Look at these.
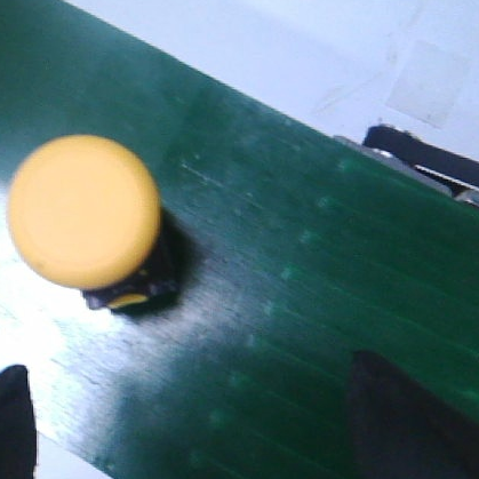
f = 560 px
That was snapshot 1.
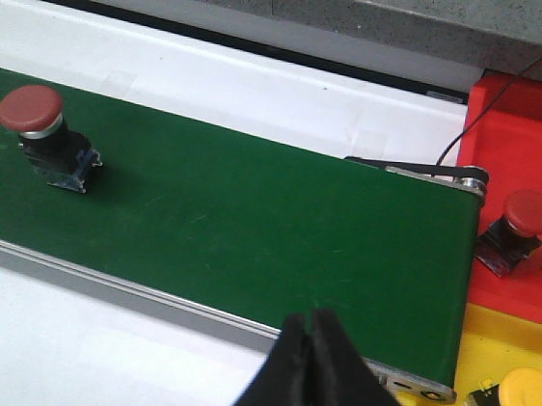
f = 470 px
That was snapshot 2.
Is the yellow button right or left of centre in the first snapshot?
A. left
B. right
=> A
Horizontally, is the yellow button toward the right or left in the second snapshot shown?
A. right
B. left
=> A
